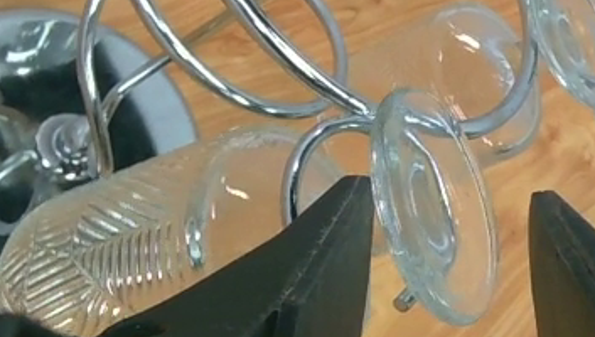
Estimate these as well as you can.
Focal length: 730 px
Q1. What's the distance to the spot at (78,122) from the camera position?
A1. about 0.371 m

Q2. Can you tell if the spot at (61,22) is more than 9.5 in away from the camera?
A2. yes

